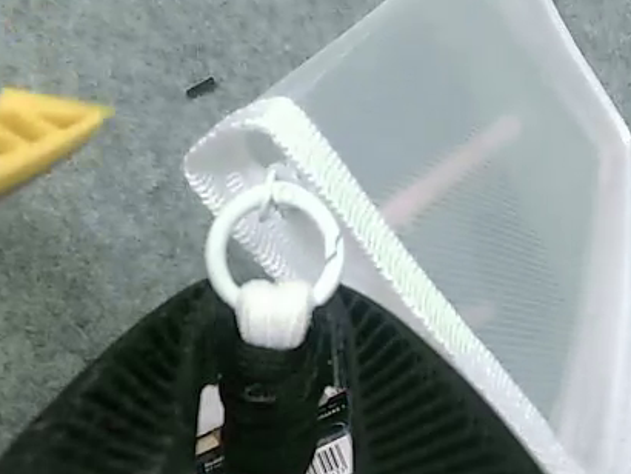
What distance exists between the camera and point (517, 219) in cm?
29.6

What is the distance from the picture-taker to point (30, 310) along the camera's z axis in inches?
10.98

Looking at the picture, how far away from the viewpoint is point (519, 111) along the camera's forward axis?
305 millimetres

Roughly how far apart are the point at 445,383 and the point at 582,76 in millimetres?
252

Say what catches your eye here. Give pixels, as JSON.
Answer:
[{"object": "white mesh pouch", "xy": [479, 156]}]

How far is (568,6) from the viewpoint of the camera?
1.032 ft

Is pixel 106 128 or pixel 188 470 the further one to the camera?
pixel 106 128

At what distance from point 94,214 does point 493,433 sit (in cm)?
22.3

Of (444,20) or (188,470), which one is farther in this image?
(444,20)

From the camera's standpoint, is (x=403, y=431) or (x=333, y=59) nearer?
(x=403, y=431)

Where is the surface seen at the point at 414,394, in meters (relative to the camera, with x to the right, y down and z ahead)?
(0.014, 0.023, 0.101)

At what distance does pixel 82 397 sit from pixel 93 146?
8.08 inches

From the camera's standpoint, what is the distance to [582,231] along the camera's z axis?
31.0cm

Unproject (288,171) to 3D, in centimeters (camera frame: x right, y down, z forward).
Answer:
(-0.6, -1.4, 14.4)

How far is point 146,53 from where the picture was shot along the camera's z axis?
0.940 ft

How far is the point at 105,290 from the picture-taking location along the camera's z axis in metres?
0.283

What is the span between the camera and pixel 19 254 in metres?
0.279
